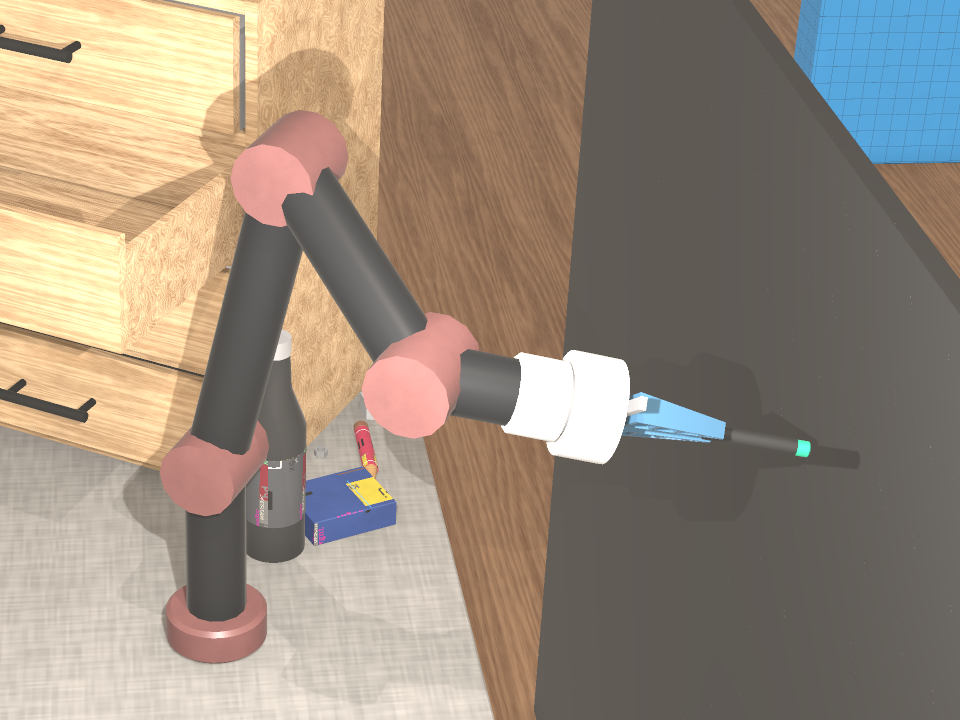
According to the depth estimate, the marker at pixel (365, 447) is 2.20 m from the camera.
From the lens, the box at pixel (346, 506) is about 2.08 m away.
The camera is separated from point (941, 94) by 5.11 m.
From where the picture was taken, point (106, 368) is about 2.12 m away.
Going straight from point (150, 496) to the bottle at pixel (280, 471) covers 0.20 m.
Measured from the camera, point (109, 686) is 1.86 m away.
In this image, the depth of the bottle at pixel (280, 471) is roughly 1.99 m.
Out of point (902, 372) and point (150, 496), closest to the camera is point (902, 372).
